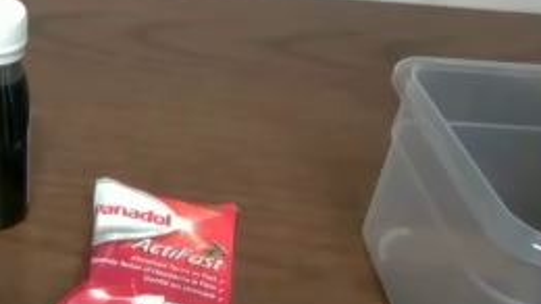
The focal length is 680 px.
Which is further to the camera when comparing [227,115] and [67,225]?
[227,115]

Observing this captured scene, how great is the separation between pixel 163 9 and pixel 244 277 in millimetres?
299

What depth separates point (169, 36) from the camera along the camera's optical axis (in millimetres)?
523

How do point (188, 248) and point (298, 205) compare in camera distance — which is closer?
point (188, 248)

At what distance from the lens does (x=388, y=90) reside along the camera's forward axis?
0.52m

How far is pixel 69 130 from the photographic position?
15.77 inches

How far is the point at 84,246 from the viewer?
0.33 metres

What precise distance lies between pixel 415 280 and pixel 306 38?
0.962ft

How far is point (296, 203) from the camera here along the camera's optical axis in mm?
393

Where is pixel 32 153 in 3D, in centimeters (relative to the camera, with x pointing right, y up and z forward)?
(-13.8, -0.1, 37.4)

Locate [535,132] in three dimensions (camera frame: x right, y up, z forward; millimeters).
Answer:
(130, 10, 379)

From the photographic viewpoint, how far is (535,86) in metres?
0.36

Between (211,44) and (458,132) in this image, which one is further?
(211,44)

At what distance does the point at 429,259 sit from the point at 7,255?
0.626 ft

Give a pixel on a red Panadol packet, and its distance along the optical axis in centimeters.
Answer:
(148, 282), 27.1 centimeters

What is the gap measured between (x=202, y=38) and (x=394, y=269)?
0.27m

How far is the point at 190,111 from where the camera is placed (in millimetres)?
444

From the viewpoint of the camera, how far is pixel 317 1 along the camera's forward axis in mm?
633
